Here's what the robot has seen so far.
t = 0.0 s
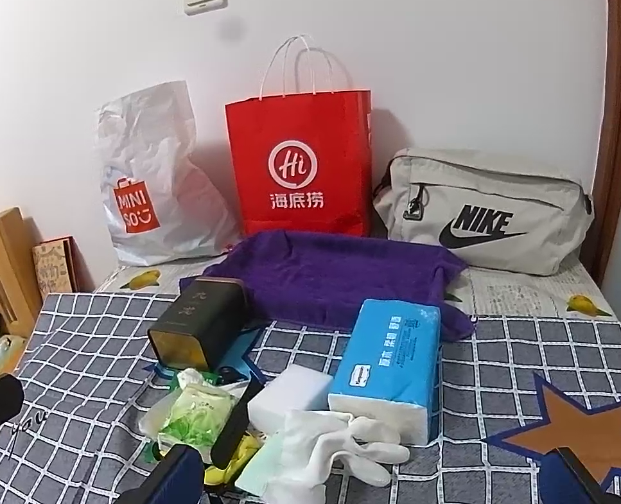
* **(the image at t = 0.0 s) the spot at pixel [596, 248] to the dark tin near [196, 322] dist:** 793 millimeters
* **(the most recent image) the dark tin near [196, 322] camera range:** 432 millimeters
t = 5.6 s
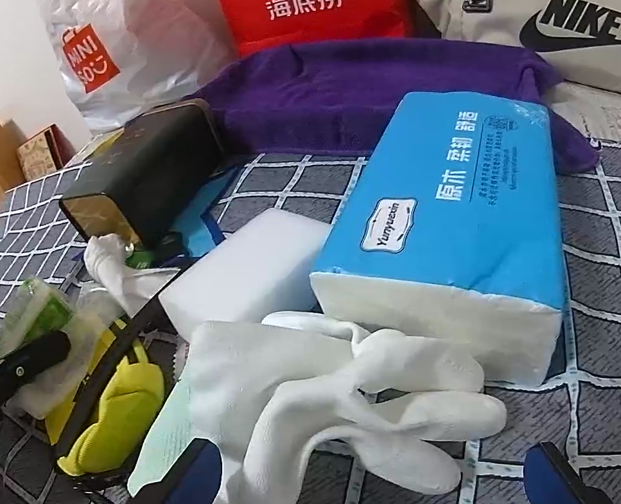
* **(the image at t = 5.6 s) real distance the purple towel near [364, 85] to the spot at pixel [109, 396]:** 361 millimeters
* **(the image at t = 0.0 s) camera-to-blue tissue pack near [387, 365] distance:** 338 millimeters
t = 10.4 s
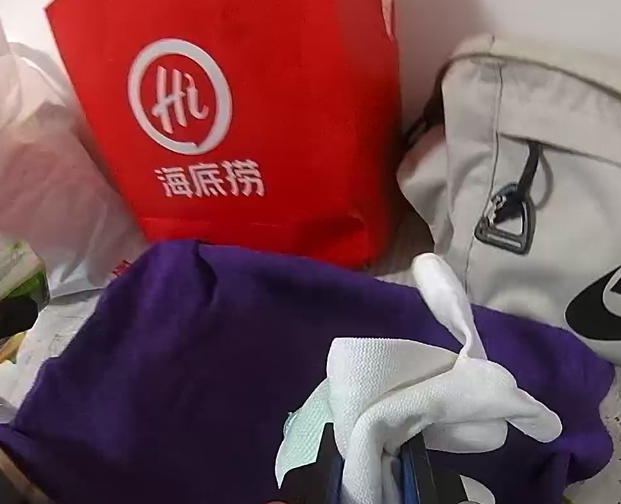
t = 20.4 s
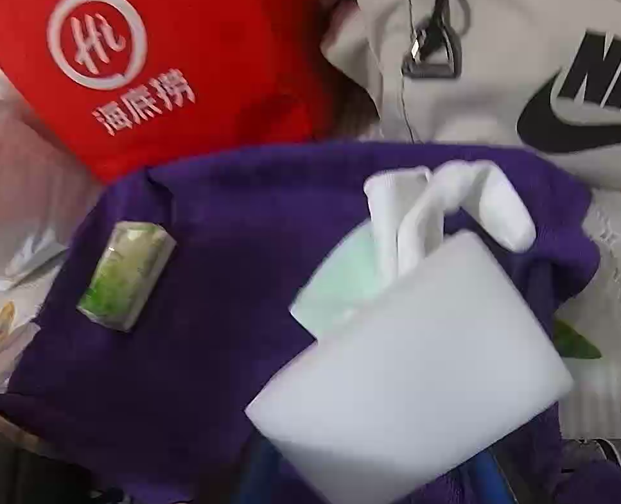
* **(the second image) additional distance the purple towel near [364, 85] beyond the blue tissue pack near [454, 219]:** 252 millimeters
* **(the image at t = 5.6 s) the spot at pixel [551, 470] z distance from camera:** 73 millimeters
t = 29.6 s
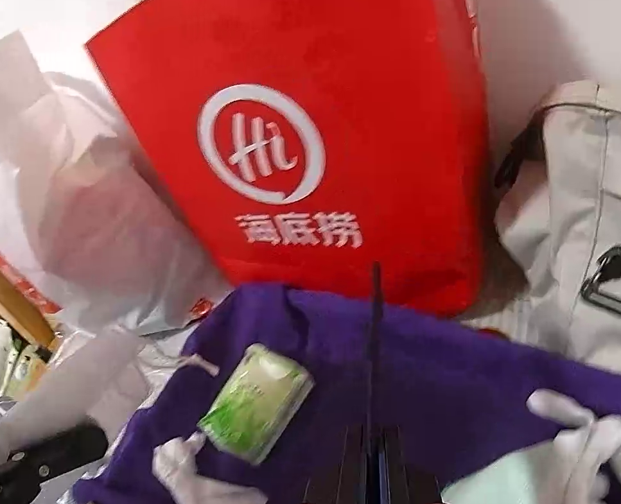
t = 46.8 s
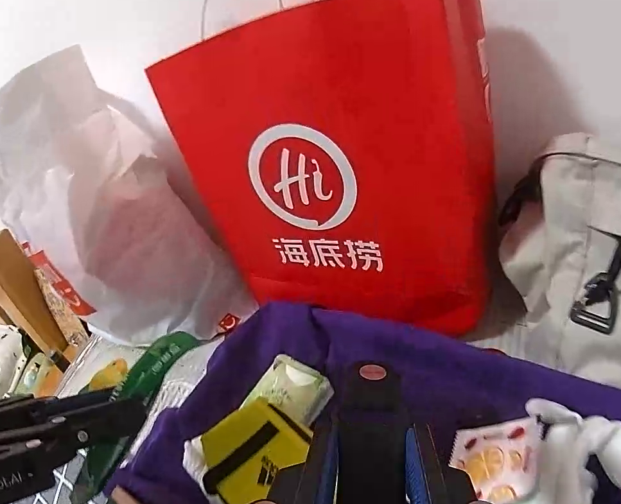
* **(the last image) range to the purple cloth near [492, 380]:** 248 millimeters
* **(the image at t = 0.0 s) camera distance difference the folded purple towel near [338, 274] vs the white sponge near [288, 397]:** 269 millimeters
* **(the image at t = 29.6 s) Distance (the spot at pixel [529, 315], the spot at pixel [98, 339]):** 284 millimeters
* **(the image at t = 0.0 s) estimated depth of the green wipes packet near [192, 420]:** 314 millimeters
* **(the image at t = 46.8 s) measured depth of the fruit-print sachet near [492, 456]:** 190 millimeters
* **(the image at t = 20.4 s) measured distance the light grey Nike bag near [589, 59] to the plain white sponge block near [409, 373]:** 183 millimeters
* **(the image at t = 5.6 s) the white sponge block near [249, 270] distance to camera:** 176 millimeters
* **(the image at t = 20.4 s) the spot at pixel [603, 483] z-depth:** 96 millimeters
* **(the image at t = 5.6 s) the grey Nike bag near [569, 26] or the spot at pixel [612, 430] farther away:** the grey Nike bag near [569, 26]
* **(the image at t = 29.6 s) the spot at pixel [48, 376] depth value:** 157 millimeters
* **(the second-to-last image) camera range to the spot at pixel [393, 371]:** 258 millimeters
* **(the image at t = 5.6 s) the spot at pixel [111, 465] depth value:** 137 millimeters
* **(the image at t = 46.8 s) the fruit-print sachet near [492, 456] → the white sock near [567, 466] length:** 54 millimeters
